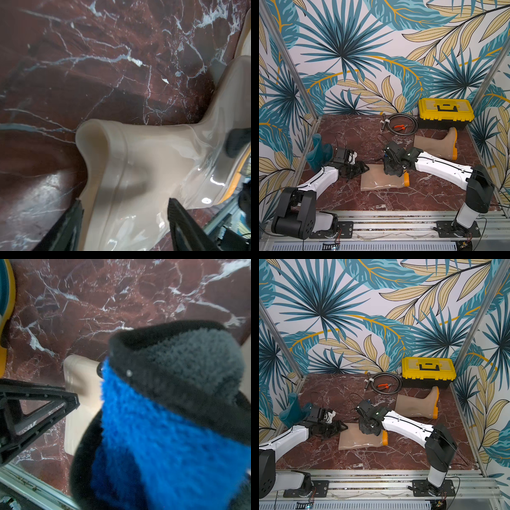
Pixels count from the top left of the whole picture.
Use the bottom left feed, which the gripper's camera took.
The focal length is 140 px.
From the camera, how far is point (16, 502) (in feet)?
1.096

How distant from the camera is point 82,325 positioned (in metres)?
0.261

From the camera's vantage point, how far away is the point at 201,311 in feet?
0.591

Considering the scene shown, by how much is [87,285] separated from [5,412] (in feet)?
0.712

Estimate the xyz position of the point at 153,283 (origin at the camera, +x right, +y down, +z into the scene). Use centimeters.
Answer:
(4.3, -14.2, 20.6)

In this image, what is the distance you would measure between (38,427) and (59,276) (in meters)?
0.256

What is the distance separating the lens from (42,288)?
11.63 inches

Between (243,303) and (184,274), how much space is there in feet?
0.289

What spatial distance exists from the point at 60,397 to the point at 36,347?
0.607 ft

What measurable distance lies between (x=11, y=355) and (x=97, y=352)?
20.9 cm

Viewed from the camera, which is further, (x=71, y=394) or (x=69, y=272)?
(x=69, y=272)

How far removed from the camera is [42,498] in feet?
1.069

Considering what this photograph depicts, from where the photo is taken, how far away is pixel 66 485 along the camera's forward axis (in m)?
0.291

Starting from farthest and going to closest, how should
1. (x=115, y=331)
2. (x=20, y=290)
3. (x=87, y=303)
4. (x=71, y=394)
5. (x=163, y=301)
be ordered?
(x=20, y=290), (x=87, y=303), (x=115, y=331), (x=163, y=301), (x=71, y=394)

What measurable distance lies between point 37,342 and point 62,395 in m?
0.187

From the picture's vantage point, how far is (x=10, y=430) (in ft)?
0.474

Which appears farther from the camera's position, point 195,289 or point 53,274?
point 53,274

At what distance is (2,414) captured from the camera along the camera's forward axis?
14.1 centimetres

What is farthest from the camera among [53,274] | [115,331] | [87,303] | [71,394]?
[53,274]

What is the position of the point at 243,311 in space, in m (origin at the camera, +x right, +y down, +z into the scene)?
(0.152, -0.088, 0.159)

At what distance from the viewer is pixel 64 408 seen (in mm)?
177

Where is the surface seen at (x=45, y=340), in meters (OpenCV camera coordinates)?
(-0.150, -0.080, 0.297)

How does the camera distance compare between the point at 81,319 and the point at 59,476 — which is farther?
the point at 59,476
